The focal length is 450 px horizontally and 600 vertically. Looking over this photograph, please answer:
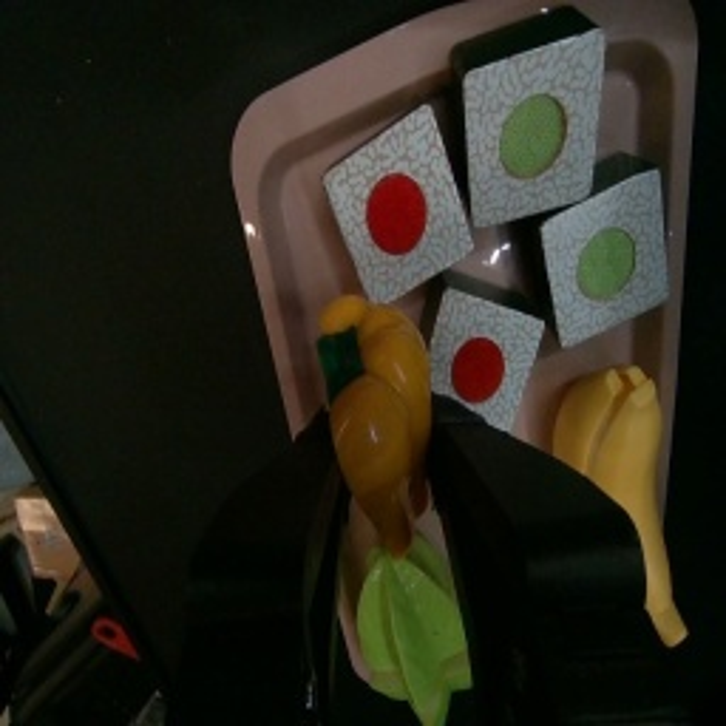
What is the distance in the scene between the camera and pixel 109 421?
0.666 ft

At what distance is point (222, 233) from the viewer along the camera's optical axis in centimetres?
17.6

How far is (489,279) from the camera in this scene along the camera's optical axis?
17.6cm

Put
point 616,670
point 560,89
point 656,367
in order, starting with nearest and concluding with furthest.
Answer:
point 616,670
point 560,89
point 656,367

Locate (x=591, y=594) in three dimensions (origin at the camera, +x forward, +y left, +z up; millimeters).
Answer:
(71, -37, -28)

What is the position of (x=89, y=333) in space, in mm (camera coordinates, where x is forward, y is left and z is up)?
(190, 119, 9)

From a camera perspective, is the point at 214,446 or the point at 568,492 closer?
the point at 568,492

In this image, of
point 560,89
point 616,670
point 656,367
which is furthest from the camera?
point 656,367

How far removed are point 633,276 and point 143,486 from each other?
0.730 feet

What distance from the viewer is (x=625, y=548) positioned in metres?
0.072

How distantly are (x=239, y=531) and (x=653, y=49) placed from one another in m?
0.165

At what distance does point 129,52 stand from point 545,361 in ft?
0.600

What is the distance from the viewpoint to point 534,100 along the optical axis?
0.439 feet

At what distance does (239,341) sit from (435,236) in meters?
0.090

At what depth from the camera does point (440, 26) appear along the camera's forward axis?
13.7 cm

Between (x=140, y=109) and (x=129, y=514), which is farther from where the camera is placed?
(x=129, y=514)

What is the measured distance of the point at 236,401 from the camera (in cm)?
20.0

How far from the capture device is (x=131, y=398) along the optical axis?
7.86 inches

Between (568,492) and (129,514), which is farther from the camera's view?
(129,514)

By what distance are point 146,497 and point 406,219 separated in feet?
0.531

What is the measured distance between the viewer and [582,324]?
165 mm

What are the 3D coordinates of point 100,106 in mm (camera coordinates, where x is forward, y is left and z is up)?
(162, 97, 70)
